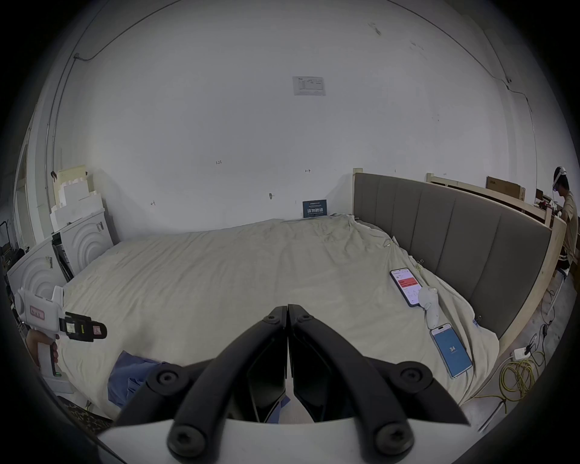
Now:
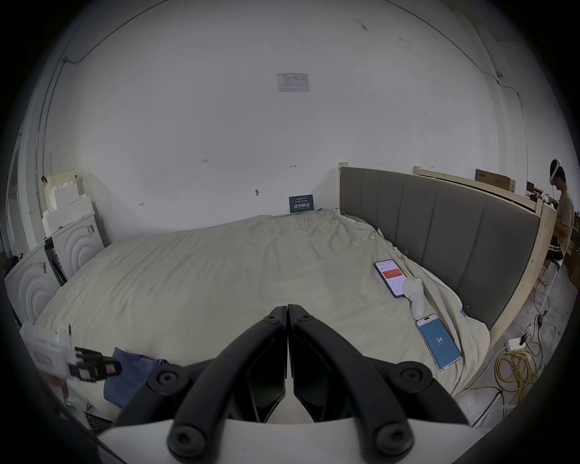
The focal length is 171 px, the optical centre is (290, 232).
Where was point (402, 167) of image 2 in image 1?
[416, 174]
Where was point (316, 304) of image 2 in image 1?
[333, 312]
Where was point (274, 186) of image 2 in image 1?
[288, 190]
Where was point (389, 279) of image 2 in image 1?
[404, 288]
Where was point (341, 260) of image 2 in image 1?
[357, 268]
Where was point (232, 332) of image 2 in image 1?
hidden
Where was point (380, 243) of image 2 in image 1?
[396, 251]
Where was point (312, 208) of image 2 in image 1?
[325, 214]
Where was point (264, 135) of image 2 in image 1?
[279, 139]
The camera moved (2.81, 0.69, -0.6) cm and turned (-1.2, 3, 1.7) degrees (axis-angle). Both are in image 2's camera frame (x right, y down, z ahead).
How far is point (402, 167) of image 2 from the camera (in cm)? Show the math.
Match in image 1: (416, 174)
Lens distortion: too large to triangulate
Depth ≈ 124.8 cm
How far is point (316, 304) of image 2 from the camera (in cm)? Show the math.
Match in image 1: (333, 312)
Lens distortion: too large to triangulate
Depth ≈ 43.6 cm
